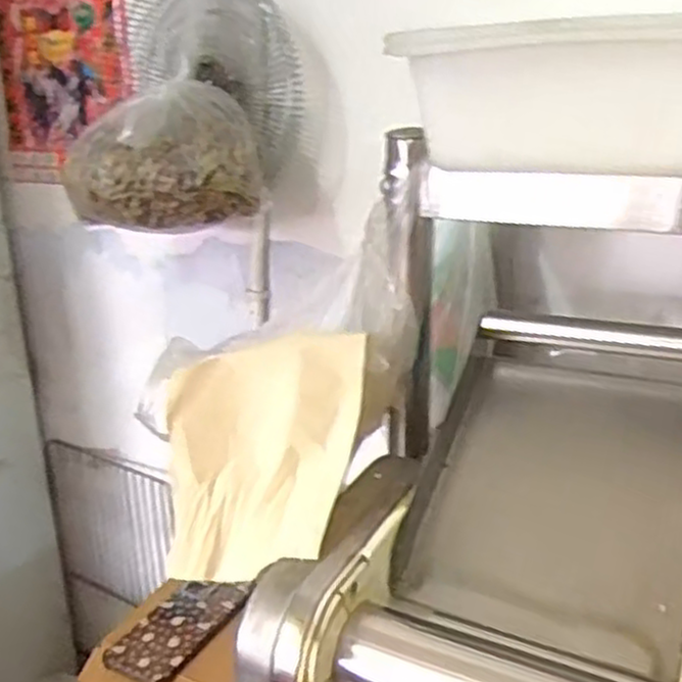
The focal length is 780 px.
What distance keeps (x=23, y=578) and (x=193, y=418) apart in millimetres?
1116

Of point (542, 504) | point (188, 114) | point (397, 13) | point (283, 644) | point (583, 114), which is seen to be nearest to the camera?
point (283, 644)

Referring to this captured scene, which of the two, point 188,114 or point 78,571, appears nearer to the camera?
point 188,114

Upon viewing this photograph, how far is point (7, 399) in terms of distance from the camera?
4.320ft

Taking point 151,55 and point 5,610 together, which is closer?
point 151,55

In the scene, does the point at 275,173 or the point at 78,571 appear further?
the point at 78,571

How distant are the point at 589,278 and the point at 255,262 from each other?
17.14 inches

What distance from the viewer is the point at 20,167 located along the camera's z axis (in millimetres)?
1236

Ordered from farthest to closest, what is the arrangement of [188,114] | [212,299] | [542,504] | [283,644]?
[212,299], [188,114], [542,504], [283,644]

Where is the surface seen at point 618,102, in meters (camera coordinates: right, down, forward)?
(0.175, -0.151, 0.494)

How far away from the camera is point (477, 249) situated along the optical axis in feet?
2.573

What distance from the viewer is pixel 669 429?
0.562m

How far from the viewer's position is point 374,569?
0.493 meters

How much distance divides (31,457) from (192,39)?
842 mm

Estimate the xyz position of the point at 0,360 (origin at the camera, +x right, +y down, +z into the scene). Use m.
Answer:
(-0.560, 0.033, 1.262)

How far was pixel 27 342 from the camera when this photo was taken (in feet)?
4.329

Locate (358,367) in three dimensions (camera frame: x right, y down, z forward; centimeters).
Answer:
(1.3, 1.9, 57.1)

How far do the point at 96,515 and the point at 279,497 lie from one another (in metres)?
0.942

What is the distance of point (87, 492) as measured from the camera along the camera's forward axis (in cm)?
136.7

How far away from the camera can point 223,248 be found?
1.090 metres

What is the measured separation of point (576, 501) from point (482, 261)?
0.302m

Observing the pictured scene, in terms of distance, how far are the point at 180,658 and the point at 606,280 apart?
1.932 ft

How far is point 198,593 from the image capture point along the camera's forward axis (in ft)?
2.810
